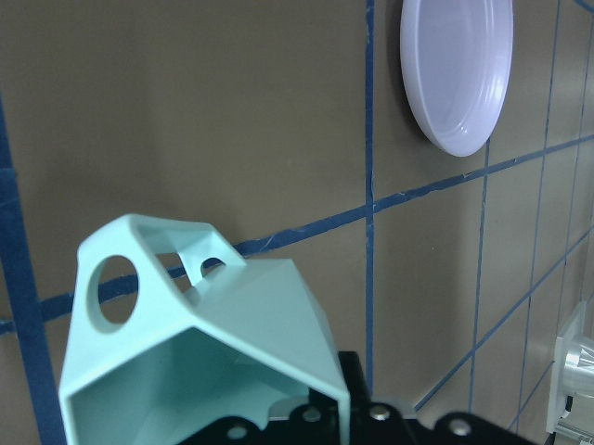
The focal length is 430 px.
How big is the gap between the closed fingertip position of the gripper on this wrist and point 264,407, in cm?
4.6

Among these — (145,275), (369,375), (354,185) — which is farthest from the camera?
(369,375)

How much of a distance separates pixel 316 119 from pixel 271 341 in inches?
7.39

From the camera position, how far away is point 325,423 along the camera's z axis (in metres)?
0.11

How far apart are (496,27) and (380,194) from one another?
0.24 meters

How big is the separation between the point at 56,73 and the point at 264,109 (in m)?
0.11

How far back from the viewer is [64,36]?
0.17 meters

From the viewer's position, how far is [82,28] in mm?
174

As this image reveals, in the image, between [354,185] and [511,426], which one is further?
[511,426]

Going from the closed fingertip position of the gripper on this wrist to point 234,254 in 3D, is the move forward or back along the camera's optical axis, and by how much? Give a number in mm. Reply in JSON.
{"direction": "forward", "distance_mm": 71}

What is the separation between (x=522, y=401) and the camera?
0.82m

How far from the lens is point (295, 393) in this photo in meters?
0.19

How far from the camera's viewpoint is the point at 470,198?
49.3 centimetres

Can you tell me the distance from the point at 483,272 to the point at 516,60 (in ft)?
0.88

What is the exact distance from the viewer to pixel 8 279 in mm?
168

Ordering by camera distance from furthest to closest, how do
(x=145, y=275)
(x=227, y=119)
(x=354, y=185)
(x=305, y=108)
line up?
(x=354, y=185)
(x=305, y=108)
(x=227, y=119)
(x=145, y=275)

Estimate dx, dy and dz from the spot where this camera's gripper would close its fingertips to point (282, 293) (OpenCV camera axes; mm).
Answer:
(-19, -32, 1)

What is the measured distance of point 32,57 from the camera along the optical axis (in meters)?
0.16

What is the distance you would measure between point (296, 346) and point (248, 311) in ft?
0.06

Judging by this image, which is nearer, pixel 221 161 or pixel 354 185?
pixel 221 161

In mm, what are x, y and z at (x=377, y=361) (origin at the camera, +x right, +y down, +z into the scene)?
(70, 124, 390)

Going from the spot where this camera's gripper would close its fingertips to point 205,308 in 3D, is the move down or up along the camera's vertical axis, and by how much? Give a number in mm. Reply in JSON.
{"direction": "up", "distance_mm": 33}

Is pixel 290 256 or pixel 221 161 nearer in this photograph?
pixel 221 161

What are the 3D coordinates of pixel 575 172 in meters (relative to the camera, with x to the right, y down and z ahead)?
(0.562, -0.105, 0.873)

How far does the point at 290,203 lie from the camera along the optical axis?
0.28 m

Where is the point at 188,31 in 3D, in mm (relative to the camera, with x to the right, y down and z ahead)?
(-54, -93, 208)

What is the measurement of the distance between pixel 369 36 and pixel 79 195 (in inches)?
9.03
